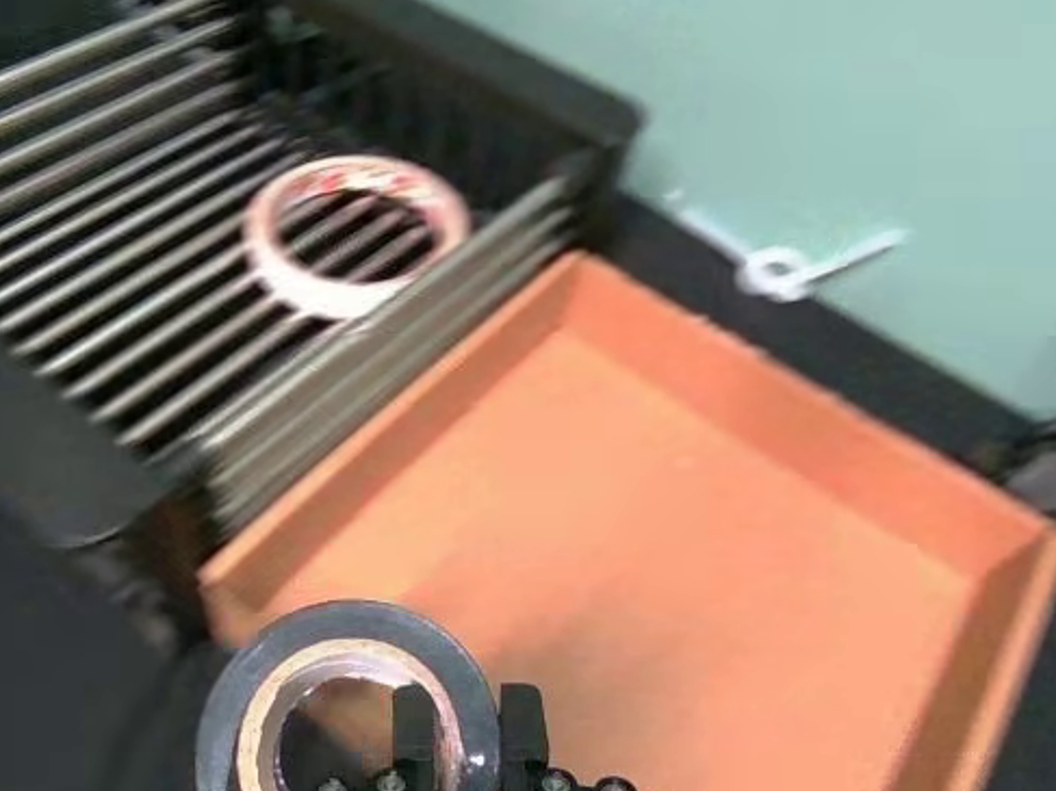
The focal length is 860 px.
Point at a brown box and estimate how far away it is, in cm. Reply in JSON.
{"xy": [770, 612], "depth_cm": 29.7}
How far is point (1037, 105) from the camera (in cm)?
29.6
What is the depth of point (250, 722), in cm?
17.7
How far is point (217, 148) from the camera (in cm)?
41.9
